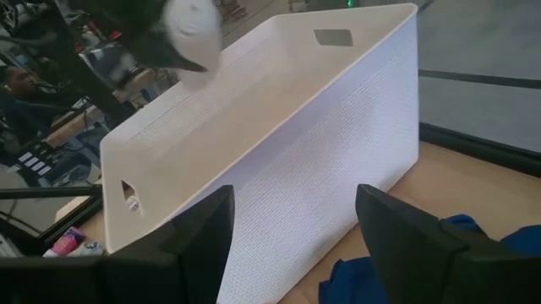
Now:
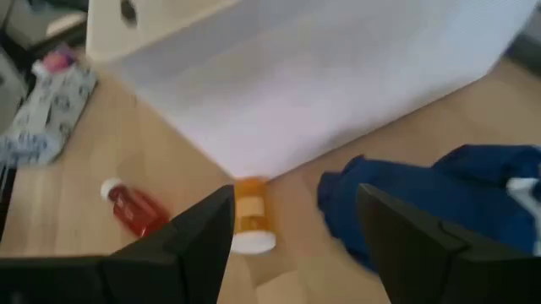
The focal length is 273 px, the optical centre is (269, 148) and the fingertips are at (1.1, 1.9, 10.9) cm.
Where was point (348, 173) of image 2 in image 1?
[334, 279]
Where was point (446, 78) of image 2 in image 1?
[389, 169]
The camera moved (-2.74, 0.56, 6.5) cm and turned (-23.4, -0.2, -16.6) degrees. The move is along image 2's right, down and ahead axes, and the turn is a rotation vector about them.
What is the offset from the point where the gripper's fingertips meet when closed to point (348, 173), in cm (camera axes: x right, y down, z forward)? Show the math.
In image 1: (334, 279)
Lens distortion: small
Without the rotation = (334, 279) rotated by (23.4, 0.2, 16.6) degrees = (307, 171)
Shift in x = 307 - 348 = -41 px
Pixels from centre = 307 - 269 = 38 px
Depth = (focal length * move right - pixels from centre * move ahead) / shift = (273 * (-2.74) - 38 * 6.5) / (-41) = (-748.02 - 247) / (-41) = -995.02 / (-41) = 24.3 cm
Right of the camera = (x - centre x) * depth / focal length = (348 - 269) * 24.3 / 273 = 7.0 cm
Down from the camera = (y - centre y) * depth / focal length = (173 - 148) * 24.3 / 273 = 2.2 cm
From the fingertips = (right, down, depth) - fingertips = (7.0, 2.2, 24.3) - (1.1, 1.9, 10.9) = (5.9, 0.3, 13.4) cm
Is that point where the fingertips would close? no
